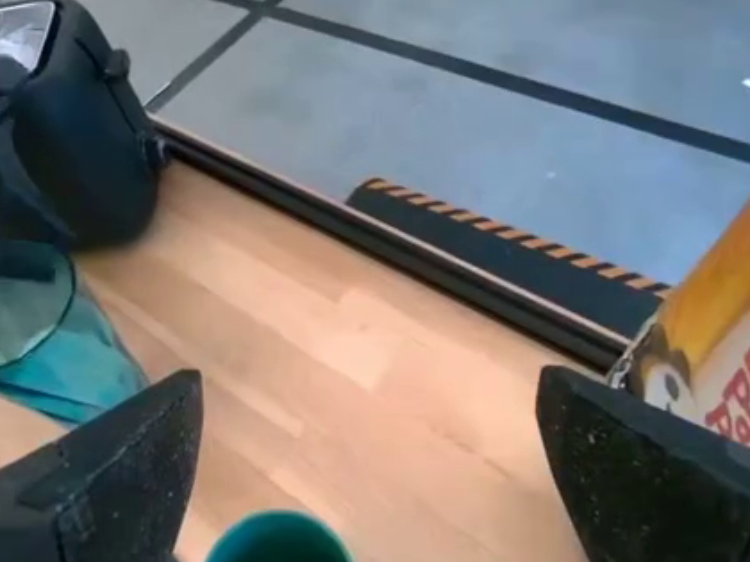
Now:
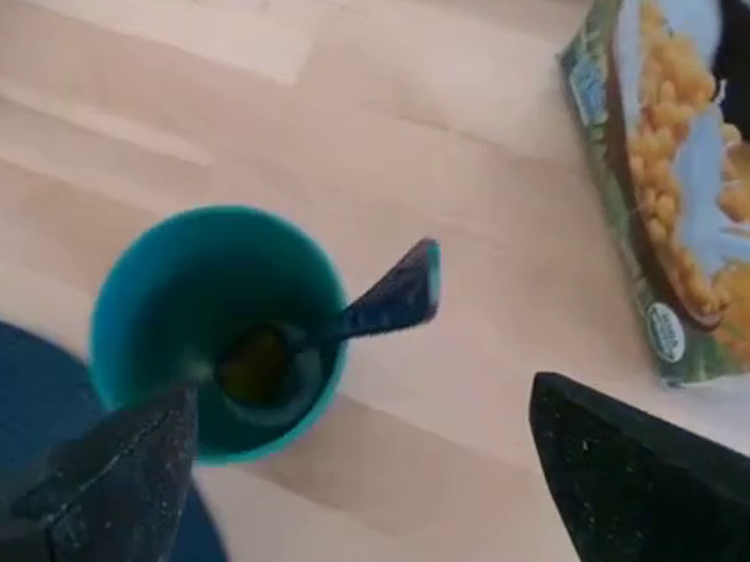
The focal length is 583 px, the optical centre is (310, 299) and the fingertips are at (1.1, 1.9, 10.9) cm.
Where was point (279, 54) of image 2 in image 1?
[364, 366]
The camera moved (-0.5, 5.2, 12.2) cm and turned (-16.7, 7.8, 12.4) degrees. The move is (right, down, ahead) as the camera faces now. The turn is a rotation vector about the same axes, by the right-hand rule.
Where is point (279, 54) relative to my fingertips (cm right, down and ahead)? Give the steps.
Same point in image 1: (364, 366)
Lens distortion: small
Corrected for the turn = (364, 366) rotated by (16.7, -7.8, -12.4) degrees = (279, 191)
Shift in y = 191 - 54 = 137 px
Pixels from centre = 191 - 299 = -108 px
Depth = (focal length * move down - pixels from centre * move ahead) / shift = (583 * 5.2 - (-108) * 12.2) / 137 = (3031.6 - (-1317.6)) / 137 = 4349.2 / 137 = 31.7 cm
Right of the camera = (x - centre x) * depth / focal length = (279 - 310) * 31.7 / 583 = -1.7 cm
Down from the camera = (y - centre y) * depth / focal length = (54 - 299) * 31.7 / 583 = -13.3 cm
From the fingertips = (right, down, depth) - fingertips = (-1.7, -13.3, 31.7) - (1.1, 1.9, 10.9) = (-2.8, -15.2, 20.8) cm
Between the fingers? no
